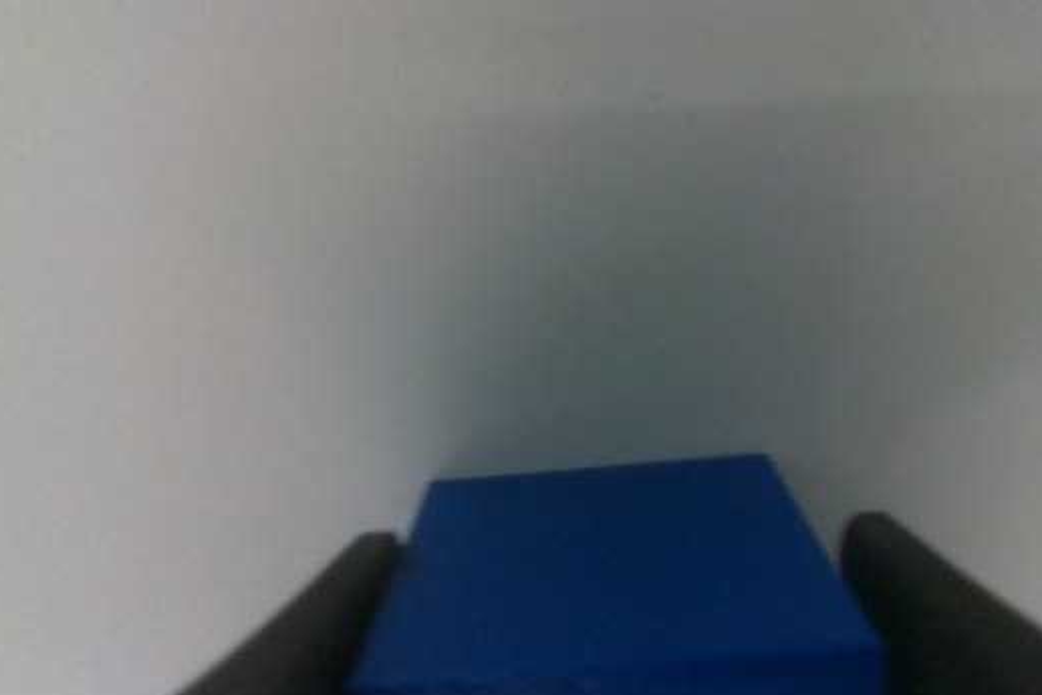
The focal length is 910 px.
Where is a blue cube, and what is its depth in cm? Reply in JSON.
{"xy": [621, 593], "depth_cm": 10.2}
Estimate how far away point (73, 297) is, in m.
0.12
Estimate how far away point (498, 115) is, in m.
0.12
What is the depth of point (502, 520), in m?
0.12
